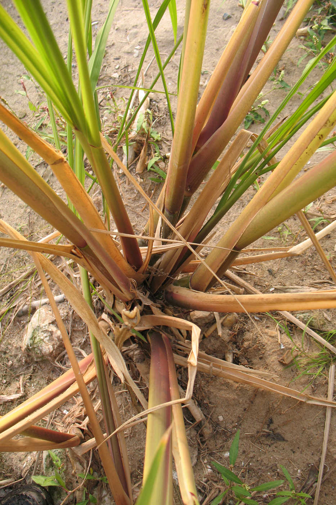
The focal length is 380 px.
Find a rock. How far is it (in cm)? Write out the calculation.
Pixel: (42, 336)
Opposite edges: (41, 307), (43, 358)
Size in pixels = √((43 − 41)² + (358 − 307)²) = 51 px
Physical size ≈ 8.0 cm
Distance from the camera = focal length × physical size ÷ size in pixels = 380 × 8.0 ÷ 51 = 59.6 cm
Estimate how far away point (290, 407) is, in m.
0.529
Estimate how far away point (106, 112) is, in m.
0.774
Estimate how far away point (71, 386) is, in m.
0.470
